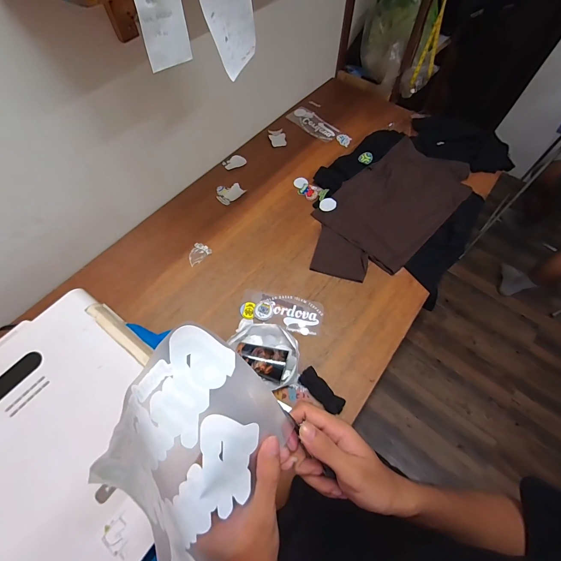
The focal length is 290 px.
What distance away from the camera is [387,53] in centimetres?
129.4

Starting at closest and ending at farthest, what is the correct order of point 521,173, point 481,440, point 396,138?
1. point 396,138
2. point 481,440
3. point 521,173

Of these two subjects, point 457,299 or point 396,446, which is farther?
point 457,299

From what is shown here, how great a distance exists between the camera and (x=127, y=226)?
100.1 cm

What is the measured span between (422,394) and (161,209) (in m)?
1.517

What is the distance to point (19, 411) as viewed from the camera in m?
0.564

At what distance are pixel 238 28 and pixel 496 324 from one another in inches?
75.80

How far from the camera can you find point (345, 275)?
0.925 meters

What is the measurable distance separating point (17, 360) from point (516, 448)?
197.8 centimetres

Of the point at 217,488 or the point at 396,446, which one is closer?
the point at 217,488

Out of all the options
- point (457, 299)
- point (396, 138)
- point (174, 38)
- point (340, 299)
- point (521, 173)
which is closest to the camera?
point (174, 38)

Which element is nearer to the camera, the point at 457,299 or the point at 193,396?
the point at 193,396

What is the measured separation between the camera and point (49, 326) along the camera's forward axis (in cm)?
63.8

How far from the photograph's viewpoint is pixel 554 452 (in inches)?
54.93

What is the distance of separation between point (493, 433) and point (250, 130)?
6.053ft

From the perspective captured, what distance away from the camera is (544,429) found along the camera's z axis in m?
1.459

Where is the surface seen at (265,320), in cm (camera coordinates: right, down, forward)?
(-4.3, 11.6, 85.3)

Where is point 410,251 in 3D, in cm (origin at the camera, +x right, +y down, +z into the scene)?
(42.4, -9.5, 95.5)

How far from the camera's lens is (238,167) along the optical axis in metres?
1.157

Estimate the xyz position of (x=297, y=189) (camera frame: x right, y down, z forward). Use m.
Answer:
(0.063, -0.339, 1.093)

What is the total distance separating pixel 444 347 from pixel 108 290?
5.428 ft

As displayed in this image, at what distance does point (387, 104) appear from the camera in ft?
4.366

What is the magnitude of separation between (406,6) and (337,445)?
68.86 inches
